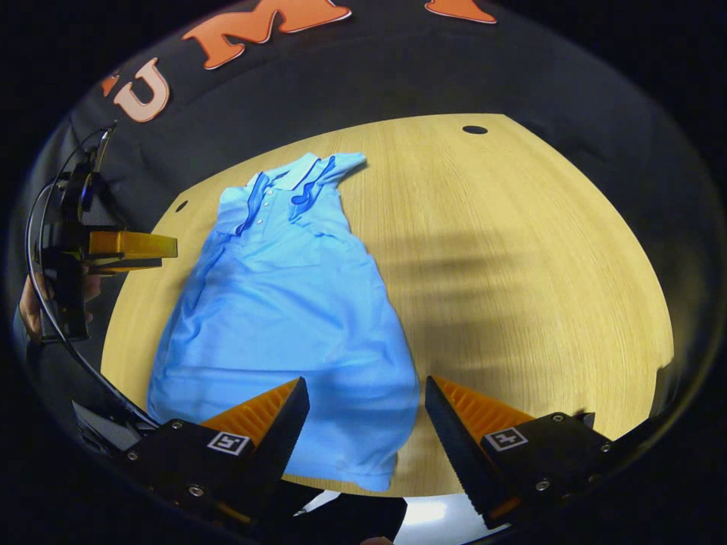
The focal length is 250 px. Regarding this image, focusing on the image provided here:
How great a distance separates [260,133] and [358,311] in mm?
591

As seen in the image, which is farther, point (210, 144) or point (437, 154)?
point (210, 144)

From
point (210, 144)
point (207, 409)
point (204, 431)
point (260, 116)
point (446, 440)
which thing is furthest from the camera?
point (210, 144)

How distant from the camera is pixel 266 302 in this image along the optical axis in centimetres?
24.6

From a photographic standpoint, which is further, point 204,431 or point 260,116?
point 260,116

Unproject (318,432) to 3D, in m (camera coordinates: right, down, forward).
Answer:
(-0.036, 0.147, 0.155)

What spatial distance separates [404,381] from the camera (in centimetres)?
16.8

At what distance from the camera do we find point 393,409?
157 millimetres

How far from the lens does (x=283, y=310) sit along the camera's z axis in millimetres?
235

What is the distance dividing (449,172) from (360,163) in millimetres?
139

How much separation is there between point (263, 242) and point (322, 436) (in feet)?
0.884

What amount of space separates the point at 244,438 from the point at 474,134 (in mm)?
551

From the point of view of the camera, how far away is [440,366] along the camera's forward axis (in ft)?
0.566

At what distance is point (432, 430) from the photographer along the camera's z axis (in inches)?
5.63

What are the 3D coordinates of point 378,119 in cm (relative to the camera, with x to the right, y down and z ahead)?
(3.7, -42.4, 48.3)

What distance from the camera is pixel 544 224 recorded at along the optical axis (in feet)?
0.717

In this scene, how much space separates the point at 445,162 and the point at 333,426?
0.401 meters

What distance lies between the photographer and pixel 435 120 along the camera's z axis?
435 millimetres

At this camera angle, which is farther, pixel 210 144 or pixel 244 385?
pixel 210 144

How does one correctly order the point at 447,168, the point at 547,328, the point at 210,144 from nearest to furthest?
the point at 547,328, the point at 447,168, the point at 210,144

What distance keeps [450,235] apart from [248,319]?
0.789ft

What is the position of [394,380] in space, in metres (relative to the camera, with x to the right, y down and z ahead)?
(0.025, 0.094, 0.170)

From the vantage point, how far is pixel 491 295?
19.5cm
